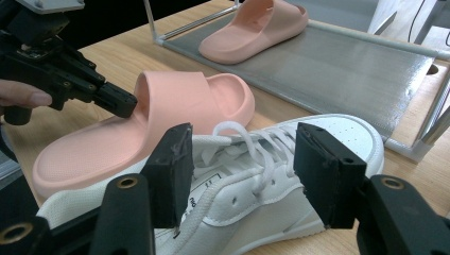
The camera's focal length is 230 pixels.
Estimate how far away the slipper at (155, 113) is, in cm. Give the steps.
Real span ~ 24.7 cm
Edges: (36, 159), (242, 80)
Span in pixels = sqrt((242 - 36)**2 + (159 - 80)**2) = 221 px
Distance from the camera = focal length * real span / span in pixels = 230 * 24.7 / 221 = 25.7 cm
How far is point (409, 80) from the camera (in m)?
0.344
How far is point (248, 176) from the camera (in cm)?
13.1
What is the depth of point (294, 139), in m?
0.181
